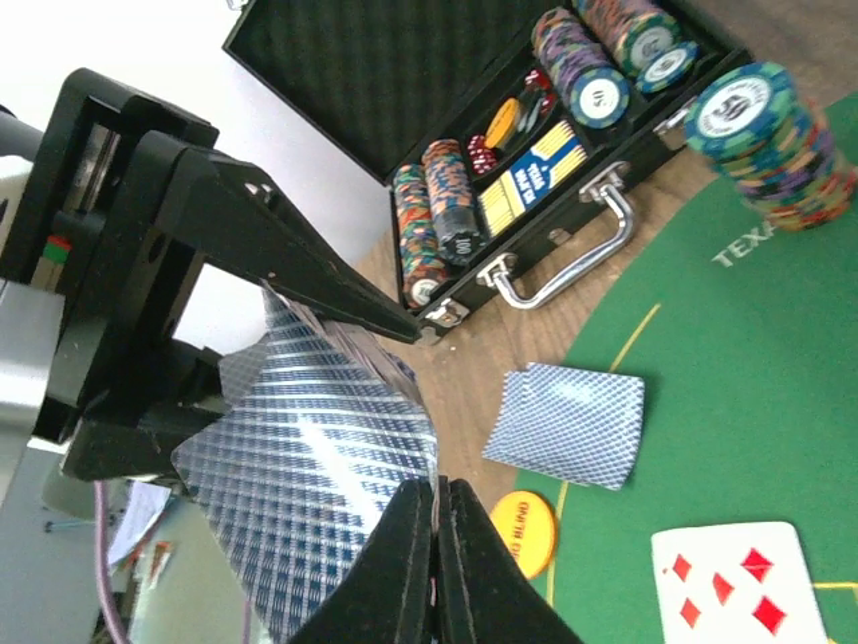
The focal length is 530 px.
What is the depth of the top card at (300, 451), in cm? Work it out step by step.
Real size ≈ 5.1 cm
Edge pixels: (225, 550), (363, 370)
Size in the image = √((363 − 225)² + (550 − 370)²) = 227 px
Distance = focal length × real size ÷ size in the image = 530 × 5.1 ÷ 227 = 11.9 cm
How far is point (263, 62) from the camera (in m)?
0.501
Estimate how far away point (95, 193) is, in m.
0.122
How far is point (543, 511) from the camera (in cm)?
29.5
